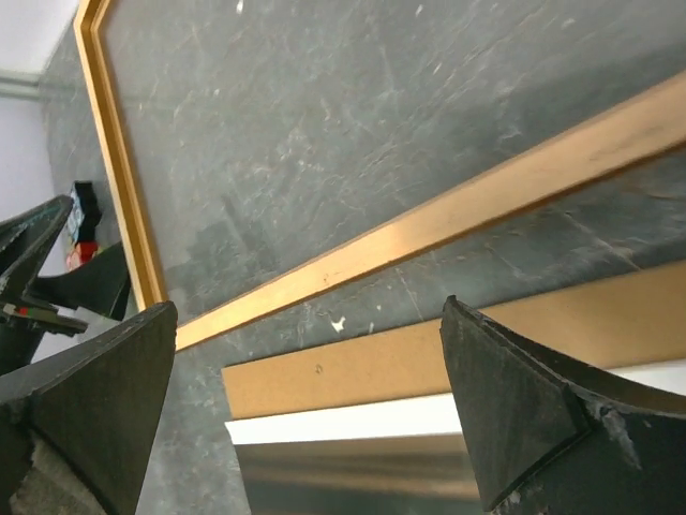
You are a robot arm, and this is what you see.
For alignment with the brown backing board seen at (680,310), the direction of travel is right.
